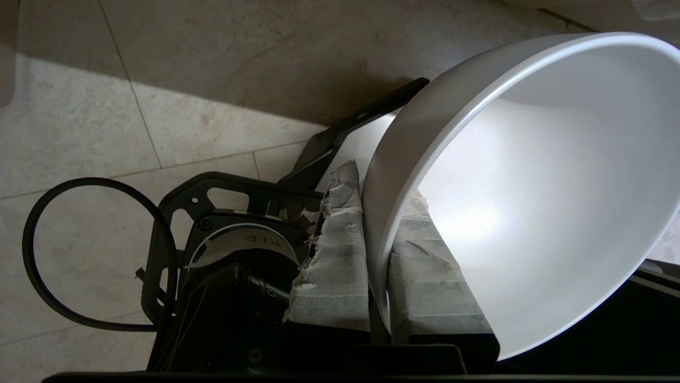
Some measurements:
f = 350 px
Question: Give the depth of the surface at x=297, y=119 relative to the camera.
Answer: approximately 711mm

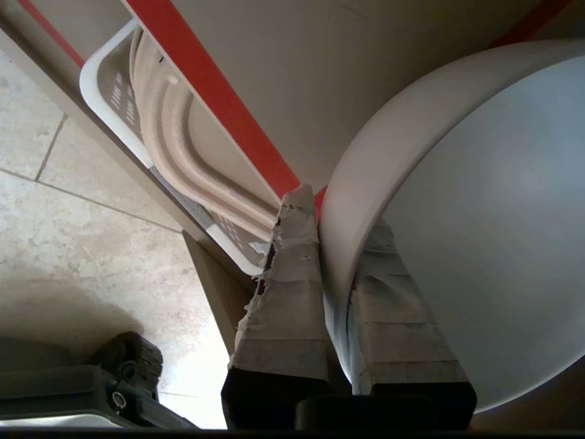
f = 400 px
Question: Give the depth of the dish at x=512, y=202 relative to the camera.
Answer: approximately 173mm

